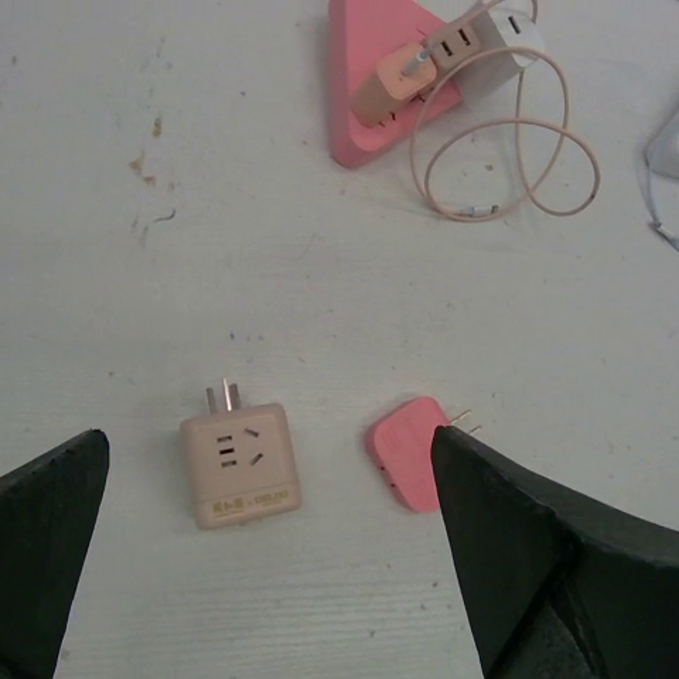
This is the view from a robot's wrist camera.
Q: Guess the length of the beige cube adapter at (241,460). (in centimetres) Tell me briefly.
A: Maybe 8.0cm.
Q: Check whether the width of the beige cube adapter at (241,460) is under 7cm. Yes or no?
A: yes
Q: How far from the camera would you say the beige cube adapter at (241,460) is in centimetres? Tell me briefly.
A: Around 28.2cm.
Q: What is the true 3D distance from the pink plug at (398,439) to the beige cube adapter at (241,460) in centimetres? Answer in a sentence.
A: That's roughly 11.3cm.
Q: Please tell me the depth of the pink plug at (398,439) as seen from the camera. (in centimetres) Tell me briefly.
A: 34.8cm or so.
